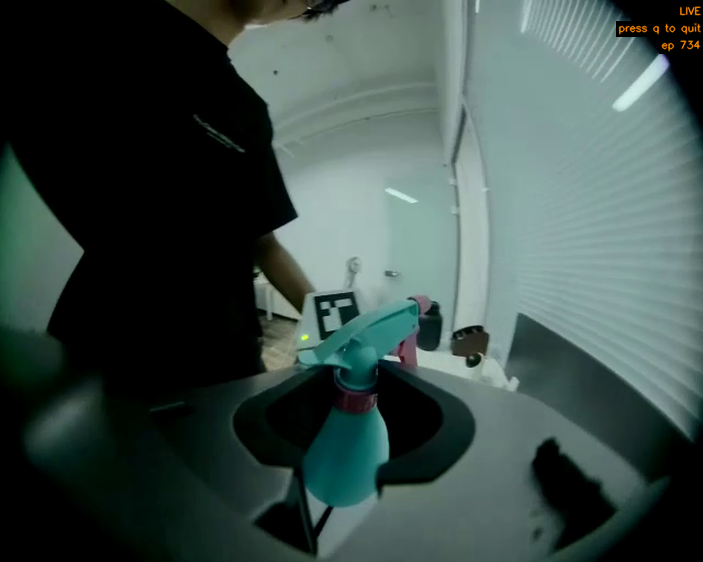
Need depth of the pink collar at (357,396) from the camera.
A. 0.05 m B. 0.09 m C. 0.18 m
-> B
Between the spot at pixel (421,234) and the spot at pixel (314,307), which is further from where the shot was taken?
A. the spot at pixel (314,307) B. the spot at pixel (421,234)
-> B
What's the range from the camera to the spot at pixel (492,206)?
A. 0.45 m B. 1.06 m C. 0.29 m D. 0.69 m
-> D
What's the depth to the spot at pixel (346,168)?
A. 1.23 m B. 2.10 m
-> B
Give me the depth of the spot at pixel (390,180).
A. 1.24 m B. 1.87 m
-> B
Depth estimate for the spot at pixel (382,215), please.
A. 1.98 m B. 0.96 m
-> A
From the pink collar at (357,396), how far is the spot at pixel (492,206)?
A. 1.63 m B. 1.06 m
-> B
